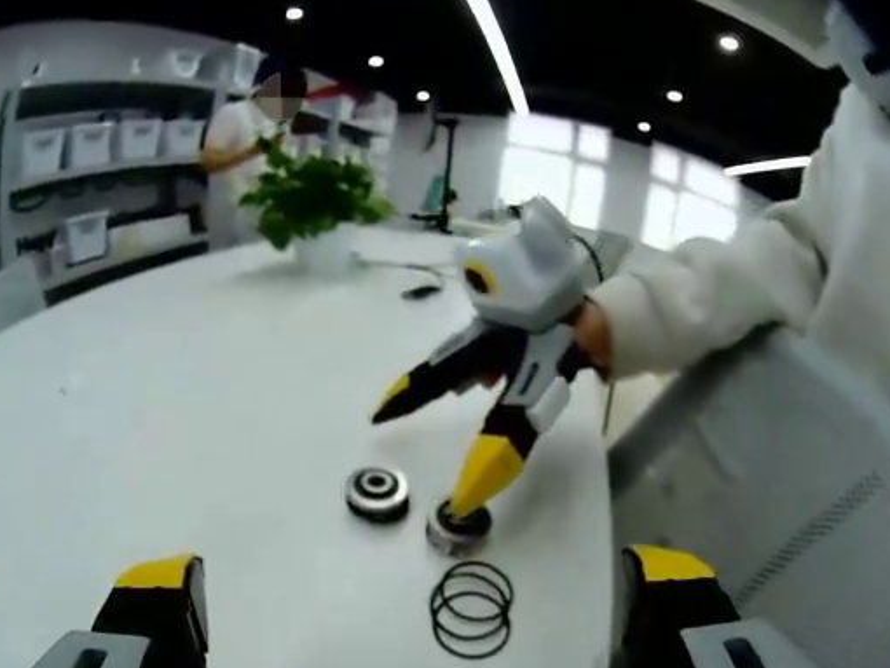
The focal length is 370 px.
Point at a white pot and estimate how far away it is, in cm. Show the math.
Position in the image: (325, 255)
Edge pixels: (299, 264), (351, 246)
Size in pixels = sqrt((351 - 299)**2 + (264 - 246)**2) = 55 px
Physical size ~ 12.9 cm
Depth = focal length * physical size / size in pixels = 370 * 12.9 / 55 = 86.8 cm
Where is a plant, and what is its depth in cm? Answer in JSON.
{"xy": [302, 197], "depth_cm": 70.4}
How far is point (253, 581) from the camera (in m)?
0.18
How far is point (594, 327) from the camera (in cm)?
24.6
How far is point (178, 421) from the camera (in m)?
0.30
